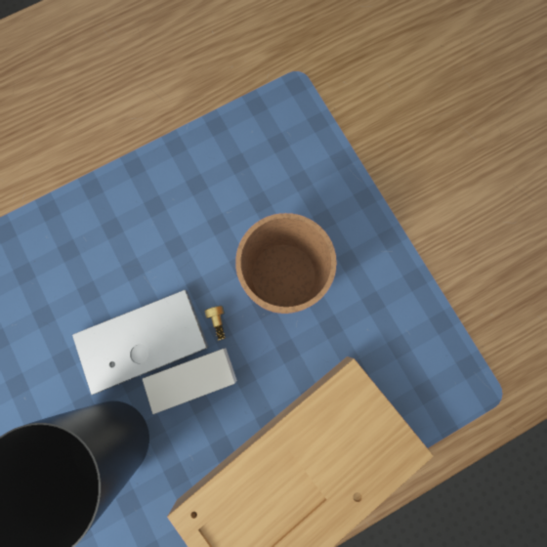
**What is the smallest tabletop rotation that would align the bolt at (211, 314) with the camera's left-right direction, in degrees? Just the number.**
74

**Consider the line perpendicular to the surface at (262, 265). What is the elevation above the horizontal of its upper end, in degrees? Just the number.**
90

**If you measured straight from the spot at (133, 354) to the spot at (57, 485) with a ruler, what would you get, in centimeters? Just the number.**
12.4

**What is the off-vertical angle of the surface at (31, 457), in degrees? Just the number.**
3

